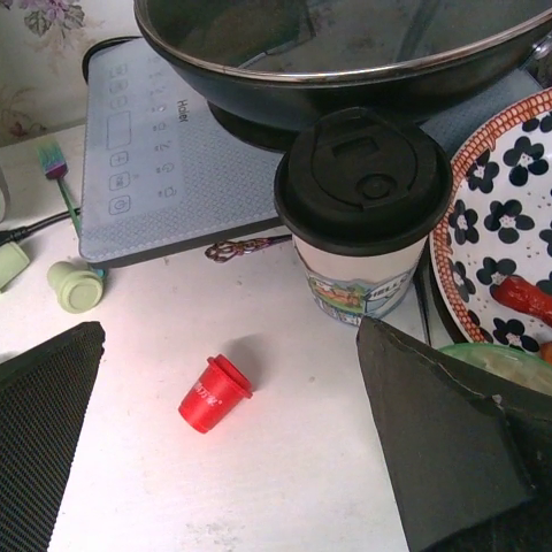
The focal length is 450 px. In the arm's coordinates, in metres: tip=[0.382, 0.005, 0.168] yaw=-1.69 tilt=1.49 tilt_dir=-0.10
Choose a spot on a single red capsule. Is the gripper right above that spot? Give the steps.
Single red capsule: at (213, 395)
Spot straight below the gripper: (280, 452)
Error right in the picture ≈ -0.035 m
Error up in the picture ≈ 0.028 m
Picture right, in the arm's axes = (cos(yaw), sin(yaw)) = (cos(-1.69), sin(-1.69)) = (-0.119, -0.993)
Picture up, in the arm's axes = (-sin(yaw), cos(yaw)) = (0.993, -0.119)
Move = error right · picture right + error up · picture up = -0.035 · (-0.119, -0.993) + 0.028 · (0.993, -0.119) = (0.032, 0.031) m
New position = tip + move = (0.382, 0.005) + (0.032, 0.031) = (0.414, 0.036) m
Length of the move = √(0.032² + 0.031²) = 0.045 m
Lined up (within 0.02 m)? 0.045 ≥ 0.02, so no
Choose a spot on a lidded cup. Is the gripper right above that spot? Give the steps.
Lidded cup: at (361, 207)
Spot straight below the gripper: (280, 452)
Error right in the picture ≈ 0.060 m
Error up in the picture ≈ 0.073 m
Picture right, in the arm's axes = (cos(yaw), sin(yaw)) = (cos(-1.69), sin(-1.69)) = (-0.119, -0.993)
Picture up, in the arm's axes = (-sin(yaw), cos(yaw)) = (0.993, -0.119)
Move = error right · picture right + error up · picture up = 0.060 · (-0.119, -0.993) + 0.073 · (0.993, -0.119) = (0.065, -0.068) m
New position = tip + move = (0.382, 0.005) + (0.065, -0.068) = (0.447, -0.063) m
Length of the move = √(0.065² + (-0.068)²) = 0.094 m
Lined up (within 0.02 m)? 0.094 ≥ 0.02, so no
